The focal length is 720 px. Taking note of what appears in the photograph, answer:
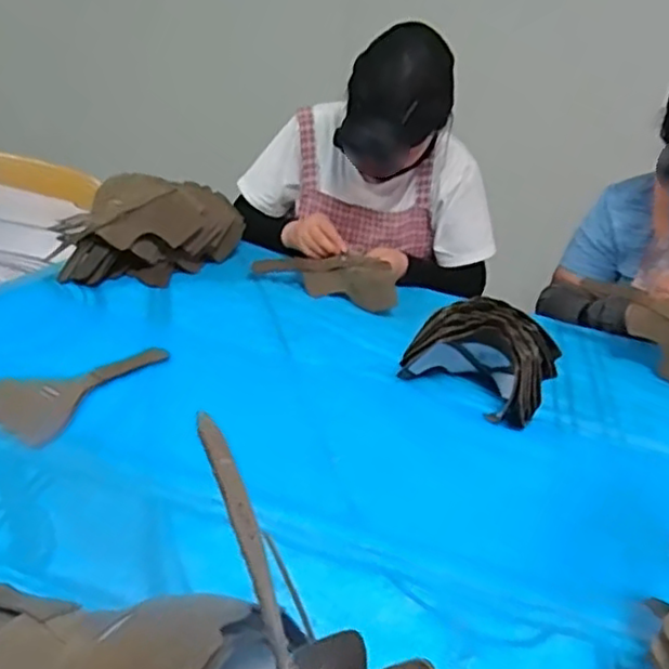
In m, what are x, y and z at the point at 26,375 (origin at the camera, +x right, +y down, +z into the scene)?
(-0.299, 0.039, 0.697)

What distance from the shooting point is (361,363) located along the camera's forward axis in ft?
2.820

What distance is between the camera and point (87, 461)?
0.591 meters

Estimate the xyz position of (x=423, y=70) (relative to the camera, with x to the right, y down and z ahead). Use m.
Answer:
(0.129, -0.382, 1.039)

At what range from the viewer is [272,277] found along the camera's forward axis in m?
1.060

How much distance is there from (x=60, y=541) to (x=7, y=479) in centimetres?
8.8

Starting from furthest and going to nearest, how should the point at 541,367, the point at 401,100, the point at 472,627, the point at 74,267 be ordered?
the point at 401,100 > the point at 74,267 > the point at 541,367 > the point at 472,627

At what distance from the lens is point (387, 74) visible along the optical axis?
41.56 inches

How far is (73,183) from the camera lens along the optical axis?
1517mm

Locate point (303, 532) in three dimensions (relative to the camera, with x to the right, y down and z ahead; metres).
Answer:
(-0.024, 0.151, 0.547)

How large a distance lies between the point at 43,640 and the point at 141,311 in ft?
1.802

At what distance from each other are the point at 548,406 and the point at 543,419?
39 millimetres

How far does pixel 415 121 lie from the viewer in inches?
41.61

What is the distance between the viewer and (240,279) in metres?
1.075

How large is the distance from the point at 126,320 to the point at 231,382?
0.180m

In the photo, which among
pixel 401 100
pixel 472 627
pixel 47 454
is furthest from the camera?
pixel 401 100

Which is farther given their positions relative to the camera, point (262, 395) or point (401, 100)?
point (401, 100)

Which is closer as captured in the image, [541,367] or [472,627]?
[472,627]

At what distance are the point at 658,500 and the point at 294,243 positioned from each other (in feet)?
2.131

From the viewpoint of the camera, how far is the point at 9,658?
378mm

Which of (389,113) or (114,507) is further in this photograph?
(389,113)

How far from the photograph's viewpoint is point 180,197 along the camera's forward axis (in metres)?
1.022

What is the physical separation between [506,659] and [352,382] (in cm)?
38.0
